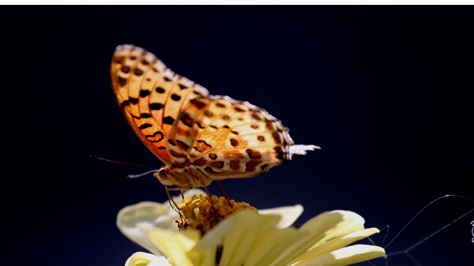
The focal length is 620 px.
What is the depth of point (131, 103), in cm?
18.9
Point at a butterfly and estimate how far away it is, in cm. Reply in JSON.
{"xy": [194, 124], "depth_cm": 18.1}
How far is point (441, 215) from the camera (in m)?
0.19
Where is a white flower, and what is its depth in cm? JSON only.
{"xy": [226, 254], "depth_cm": 14.7}
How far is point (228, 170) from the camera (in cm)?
17.5
